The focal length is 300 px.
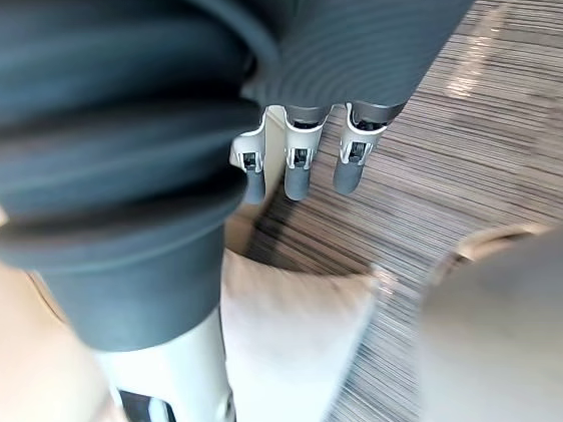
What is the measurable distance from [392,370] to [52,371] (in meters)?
0.533

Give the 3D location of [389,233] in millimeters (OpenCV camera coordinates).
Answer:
(201, 42, 573)

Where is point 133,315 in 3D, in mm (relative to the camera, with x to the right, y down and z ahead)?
(-28, 20, 56)

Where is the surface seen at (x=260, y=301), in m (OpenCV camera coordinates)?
(-0.031, 0.137, 0.455)

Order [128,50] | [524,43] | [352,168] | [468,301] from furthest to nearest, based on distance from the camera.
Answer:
1. [524,43]
2. [352,168]
3. [468,301]
4. [128,50]

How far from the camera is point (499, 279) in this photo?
0.127 meters

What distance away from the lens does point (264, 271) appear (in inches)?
19.58

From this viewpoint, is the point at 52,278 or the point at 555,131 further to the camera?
the point at 555,131

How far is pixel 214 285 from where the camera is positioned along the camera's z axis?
0.069m

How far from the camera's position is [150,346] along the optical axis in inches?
2.33

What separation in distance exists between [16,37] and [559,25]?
71.6cm

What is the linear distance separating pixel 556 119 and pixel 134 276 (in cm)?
64.2

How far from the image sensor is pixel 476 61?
545 mm

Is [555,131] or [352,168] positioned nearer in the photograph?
[352,168]

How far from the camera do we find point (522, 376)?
4.35 inches

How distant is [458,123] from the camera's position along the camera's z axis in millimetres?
546

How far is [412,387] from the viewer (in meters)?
0.521

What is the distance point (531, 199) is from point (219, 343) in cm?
57.8

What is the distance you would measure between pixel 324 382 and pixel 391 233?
0.968 feet

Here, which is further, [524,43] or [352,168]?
[524,43]

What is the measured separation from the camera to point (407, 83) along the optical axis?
95 millimetres

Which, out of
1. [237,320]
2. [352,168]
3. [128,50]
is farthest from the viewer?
[237,320]

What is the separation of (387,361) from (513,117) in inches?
18.23
